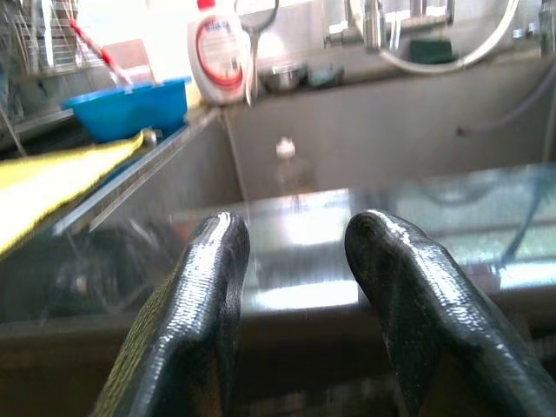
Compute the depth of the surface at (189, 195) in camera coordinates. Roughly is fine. Approx. 400 millimeters.
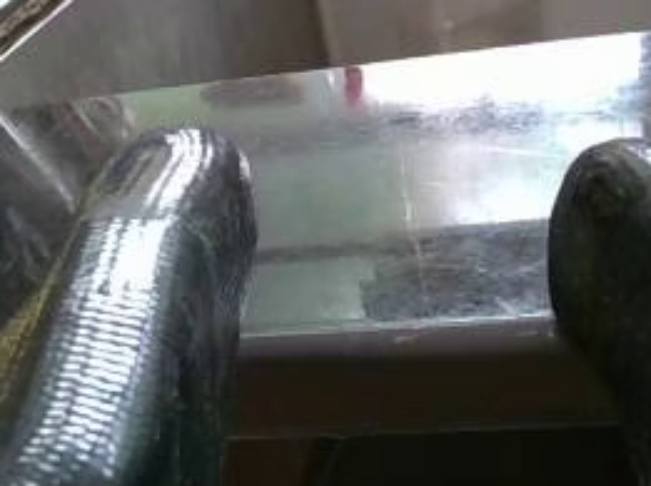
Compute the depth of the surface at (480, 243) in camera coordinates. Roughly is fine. Approx. 127 millimeters.
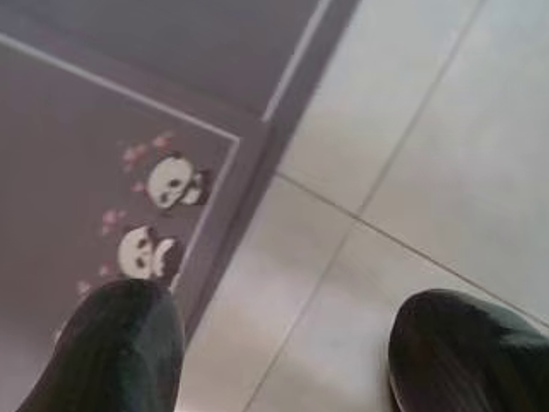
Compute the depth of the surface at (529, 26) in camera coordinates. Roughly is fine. Approx. 623 millimeters.
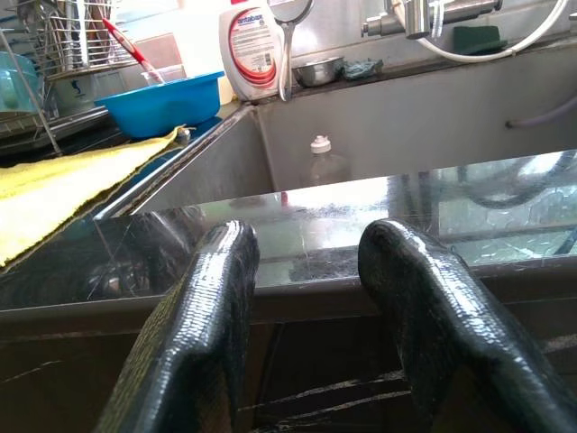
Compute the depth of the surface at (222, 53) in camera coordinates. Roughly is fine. Approx. 553 millimeters.
